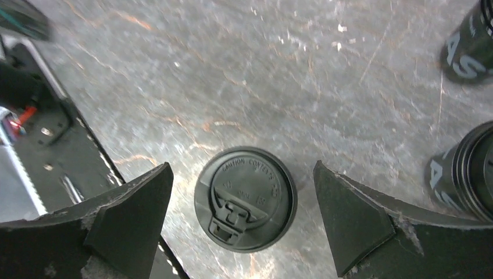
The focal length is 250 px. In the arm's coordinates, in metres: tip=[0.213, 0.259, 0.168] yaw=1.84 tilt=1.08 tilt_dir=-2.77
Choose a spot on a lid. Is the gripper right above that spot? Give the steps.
Lid: pixel (245, 189)
Going straight down, the gripper lands at: (255, 173)
Offset right in the image ≈ -0.008 m
Offset up in the image ≈ -0.012 m
Image right, in the arm's axes = (cos(yaw), sin(yaw)) = (cos(1.84), sin(1.84)) = (-0.266, 0.964)
Image up, in the arm's axes = (-sin(yaw), cos(yaw)) = (-0.964, -0.266)
Move = offset right × image right + offset up × image up = -0.008 × (-0.266, 0.964) + (-0.012) × (-0.964, -0.266) = (0.014, -0.005) m
Target = tip + move = (0.213, 0.259) + (0.014, -0.005) = (0.227, 0.254) m
Length of the move = √(0.014² + (-0.005)²) = 0.015 m
Lined up (within 0.02 m)? 0.015 < 0.02, so yes
